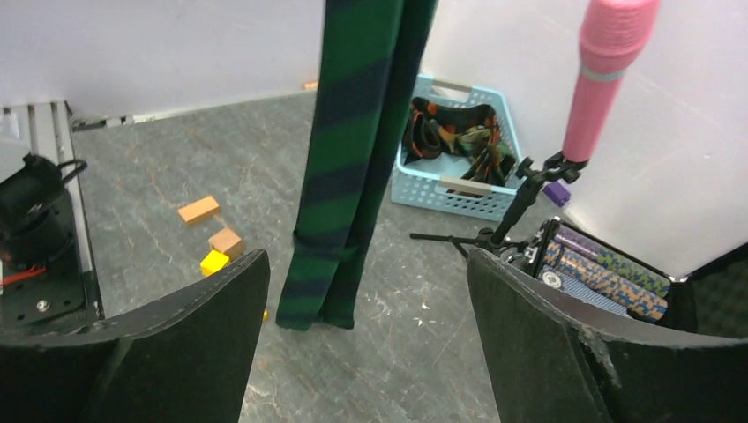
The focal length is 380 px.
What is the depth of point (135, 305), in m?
0.441
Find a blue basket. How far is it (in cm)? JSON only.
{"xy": [424, 178], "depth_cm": 55.7}
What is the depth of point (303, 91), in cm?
79.1
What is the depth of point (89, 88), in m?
0.644
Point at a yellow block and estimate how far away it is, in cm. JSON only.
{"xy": [216, 259], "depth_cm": 47.2}
